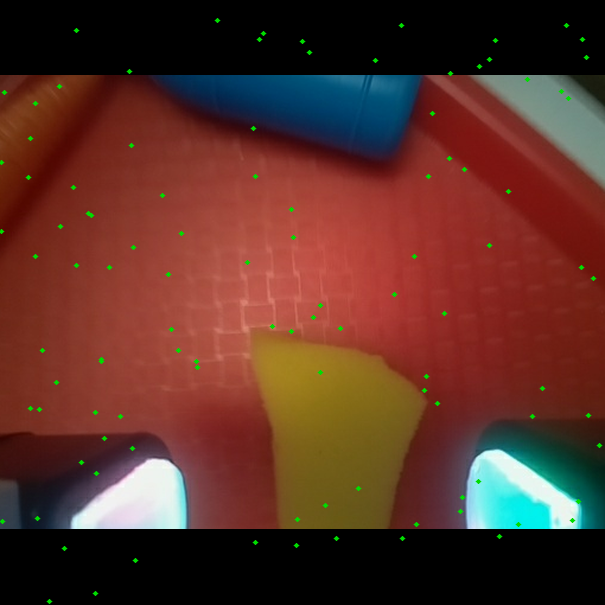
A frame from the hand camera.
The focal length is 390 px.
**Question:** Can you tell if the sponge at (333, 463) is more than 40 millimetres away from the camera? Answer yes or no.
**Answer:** Yes.

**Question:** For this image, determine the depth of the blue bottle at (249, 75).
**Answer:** The depth is 107 millimetres.

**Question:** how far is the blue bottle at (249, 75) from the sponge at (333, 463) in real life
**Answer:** Looks like 103 millimetres.

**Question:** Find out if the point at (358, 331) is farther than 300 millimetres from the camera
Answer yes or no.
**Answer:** No.

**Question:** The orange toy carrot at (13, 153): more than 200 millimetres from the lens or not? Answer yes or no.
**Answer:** No.

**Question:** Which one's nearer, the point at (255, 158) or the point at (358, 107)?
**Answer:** the point at (358, 107)

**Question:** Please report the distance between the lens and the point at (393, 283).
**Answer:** Roughly 124 millimetres.

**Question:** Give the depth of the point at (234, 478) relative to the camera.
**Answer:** About 116 millimetres.

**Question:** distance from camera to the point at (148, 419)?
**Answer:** Somewhere near 118 millimetres.

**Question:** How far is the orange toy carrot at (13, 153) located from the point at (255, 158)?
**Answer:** Approximately 73 millimetres.

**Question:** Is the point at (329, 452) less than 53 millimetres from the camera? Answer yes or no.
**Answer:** No.

